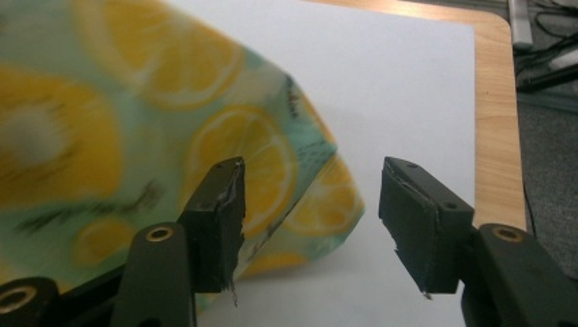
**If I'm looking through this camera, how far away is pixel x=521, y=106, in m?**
approximately 1.043 meters

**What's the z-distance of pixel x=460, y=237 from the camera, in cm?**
approximately 7.0 centimeters

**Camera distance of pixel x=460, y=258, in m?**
approximately 0.071 meters

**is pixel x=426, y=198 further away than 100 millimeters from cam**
no

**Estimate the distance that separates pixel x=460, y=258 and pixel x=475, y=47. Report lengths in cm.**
approximately 29.6 centimeters

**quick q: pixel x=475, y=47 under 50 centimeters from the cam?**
yes

